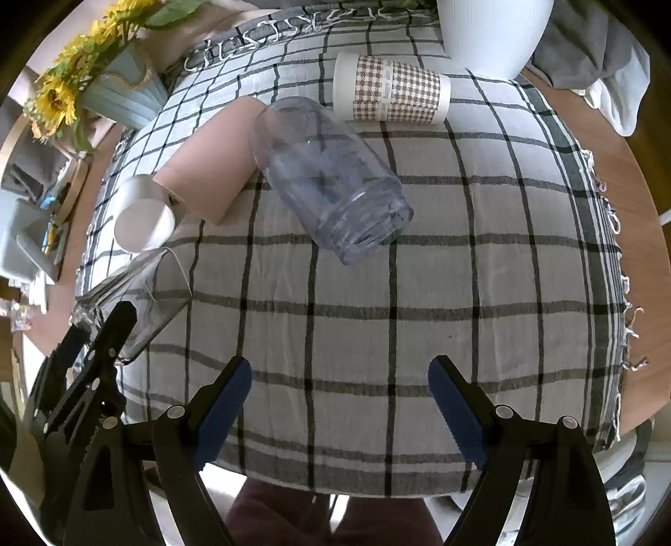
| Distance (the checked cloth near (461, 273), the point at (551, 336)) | 9.0 centimeters |
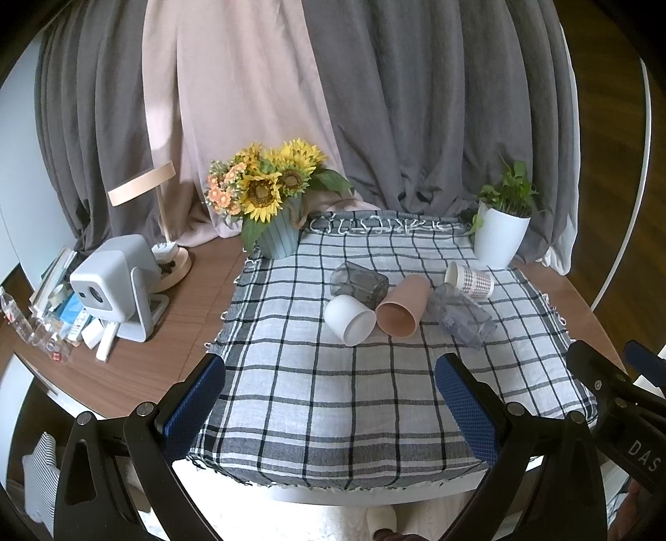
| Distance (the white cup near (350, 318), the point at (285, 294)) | 18.6 centimeters |
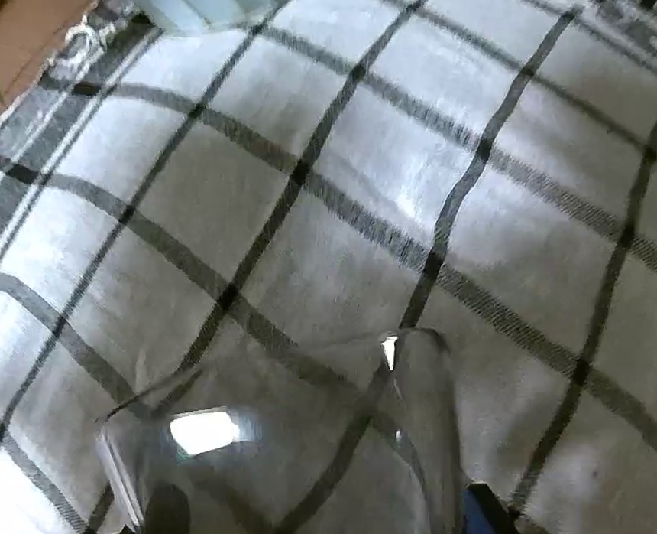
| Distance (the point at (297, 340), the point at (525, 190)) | 9.6 centimeters |
